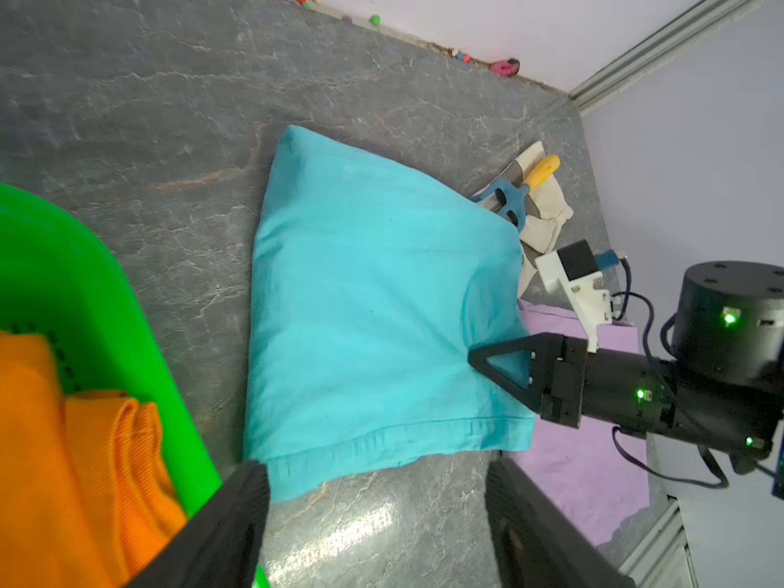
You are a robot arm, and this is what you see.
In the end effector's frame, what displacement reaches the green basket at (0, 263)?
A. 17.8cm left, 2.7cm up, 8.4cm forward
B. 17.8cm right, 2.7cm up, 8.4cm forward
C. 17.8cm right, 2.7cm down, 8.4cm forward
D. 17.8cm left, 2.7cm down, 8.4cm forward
A
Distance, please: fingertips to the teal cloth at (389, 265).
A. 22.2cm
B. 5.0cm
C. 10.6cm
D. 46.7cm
A
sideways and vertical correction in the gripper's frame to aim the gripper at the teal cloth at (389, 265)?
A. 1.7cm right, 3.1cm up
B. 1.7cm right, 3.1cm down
B
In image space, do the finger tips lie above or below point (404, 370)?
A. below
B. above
A
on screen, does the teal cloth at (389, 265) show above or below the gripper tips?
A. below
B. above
B
